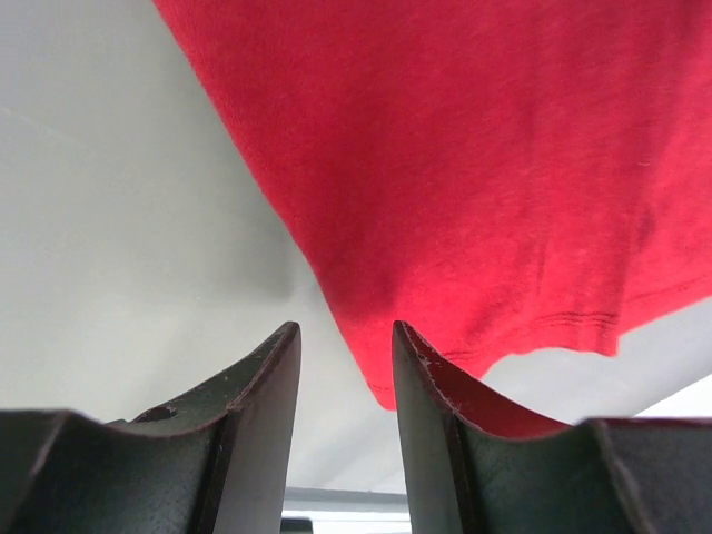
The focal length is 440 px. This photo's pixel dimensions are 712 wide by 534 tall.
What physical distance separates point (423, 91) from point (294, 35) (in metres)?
0.035

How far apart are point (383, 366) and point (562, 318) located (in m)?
0.081

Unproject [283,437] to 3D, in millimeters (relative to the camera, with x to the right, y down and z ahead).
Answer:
(-19, 43, 111)

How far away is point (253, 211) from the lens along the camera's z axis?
0.129m

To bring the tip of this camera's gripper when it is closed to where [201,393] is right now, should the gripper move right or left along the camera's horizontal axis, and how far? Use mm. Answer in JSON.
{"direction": "left", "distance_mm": 27}

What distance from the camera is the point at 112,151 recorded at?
0.353ft

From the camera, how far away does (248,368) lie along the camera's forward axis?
0.099 meters

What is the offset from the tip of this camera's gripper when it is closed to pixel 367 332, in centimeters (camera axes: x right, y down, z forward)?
(0.8, 0.4, 2.4)

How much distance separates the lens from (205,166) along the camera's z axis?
11.6cm

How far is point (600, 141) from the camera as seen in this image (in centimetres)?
13.3

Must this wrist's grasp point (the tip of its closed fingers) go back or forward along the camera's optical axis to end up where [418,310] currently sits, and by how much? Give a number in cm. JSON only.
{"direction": "forward", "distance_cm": 2.3}

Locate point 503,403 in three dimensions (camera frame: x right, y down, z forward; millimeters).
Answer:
(28, 25, 82)

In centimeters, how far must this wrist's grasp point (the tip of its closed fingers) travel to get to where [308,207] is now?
4.6

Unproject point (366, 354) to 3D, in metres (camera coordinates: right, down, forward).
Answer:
(0.004, 0.035, 0.183)

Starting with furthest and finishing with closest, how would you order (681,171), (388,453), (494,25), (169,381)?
(388,453), (169,381), (681,171), (494,25)

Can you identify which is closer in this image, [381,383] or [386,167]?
[386,167]

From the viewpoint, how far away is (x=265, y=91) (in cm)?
10.1

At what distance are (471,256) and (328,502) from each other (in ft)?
0.835

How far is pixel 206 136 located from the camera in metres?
0.110

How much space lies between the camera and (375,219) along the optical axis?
0.451ft

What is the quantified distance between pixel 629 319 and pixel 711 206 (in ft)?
0.200

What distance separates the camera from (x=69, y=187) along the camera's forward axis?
0.112m

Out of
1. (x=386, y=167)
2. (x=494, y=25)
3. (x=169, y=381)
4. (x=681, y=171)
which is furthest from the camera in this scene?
(x=169, y=381)

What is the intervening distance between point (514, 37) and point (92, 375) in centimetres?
18.1

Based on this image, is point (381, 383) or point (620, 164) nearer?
point (620, 164)

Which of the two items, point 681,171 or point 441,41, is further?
point 681,171

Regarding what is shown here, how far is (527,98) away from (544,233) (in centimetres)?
5.4
